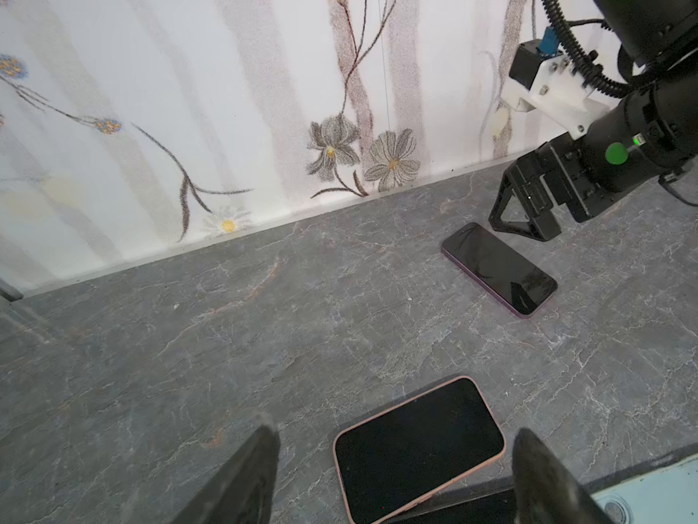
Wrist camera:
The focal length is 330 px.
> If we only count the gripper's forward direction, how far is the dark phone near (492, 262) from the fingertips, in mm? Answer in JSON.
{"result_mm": 317}
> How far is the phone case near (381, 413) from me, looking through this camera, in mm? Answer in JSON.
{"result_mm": 317}
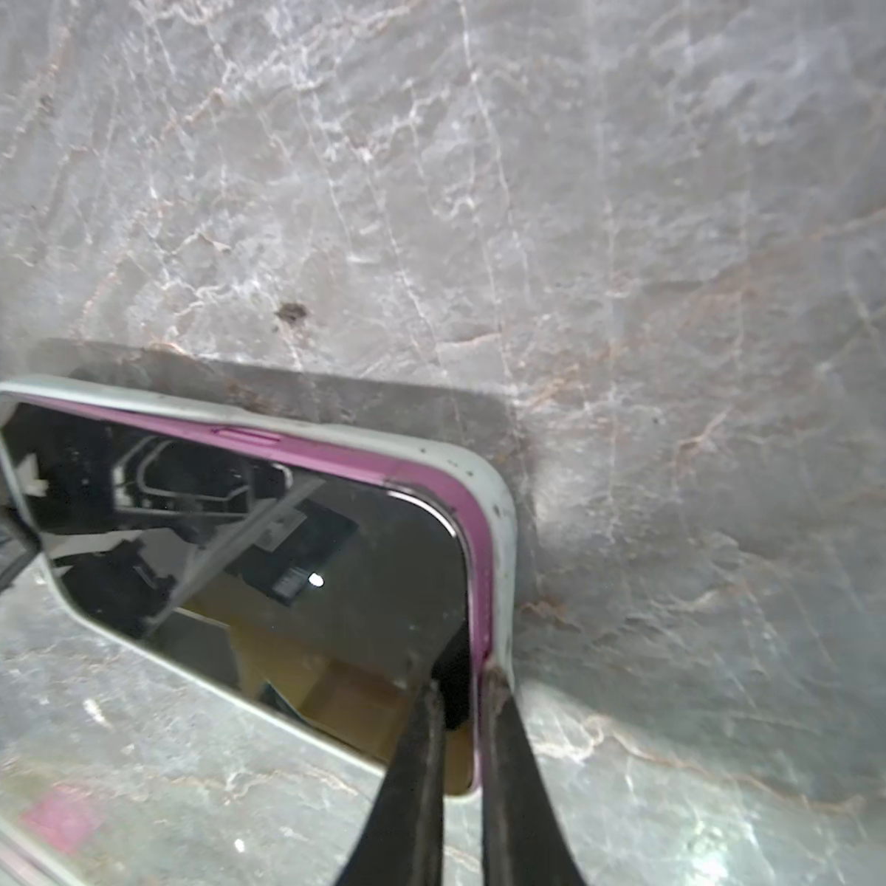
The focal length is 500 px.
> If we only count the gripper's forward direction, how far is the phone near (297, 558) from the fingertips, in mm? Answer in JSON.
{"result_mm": 18}
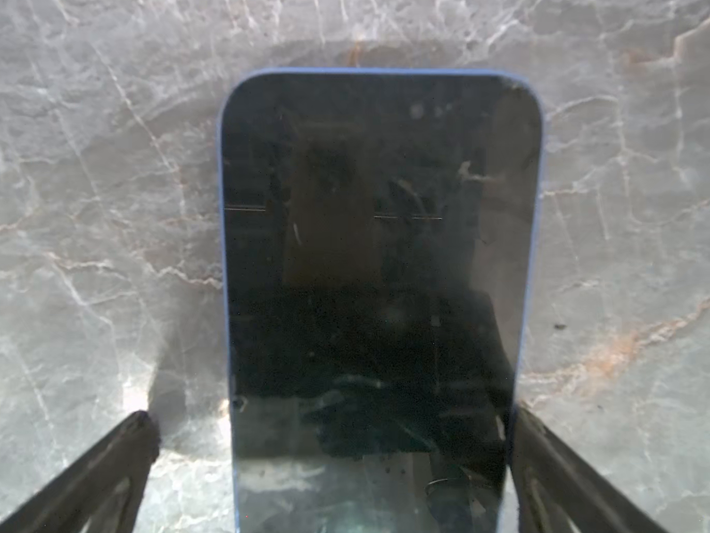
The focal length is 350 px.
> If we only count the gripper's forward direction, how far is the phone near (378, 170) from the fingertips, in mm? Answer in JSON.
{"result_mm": 13}
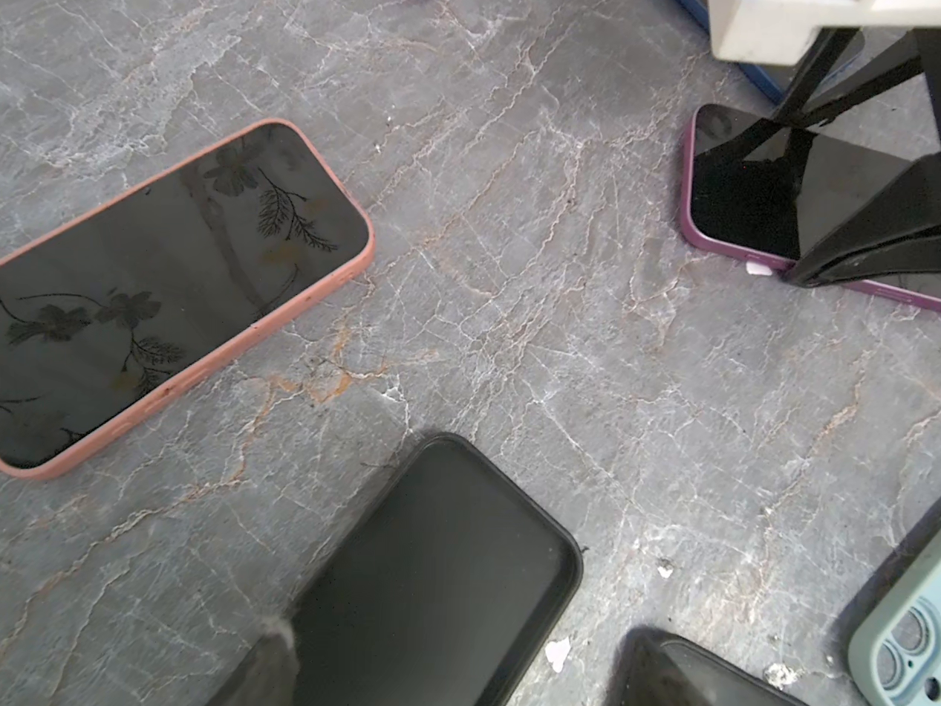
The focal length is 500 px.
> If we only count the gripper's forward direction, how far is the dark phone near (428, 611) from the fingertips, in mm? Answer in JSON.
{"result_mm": 59}
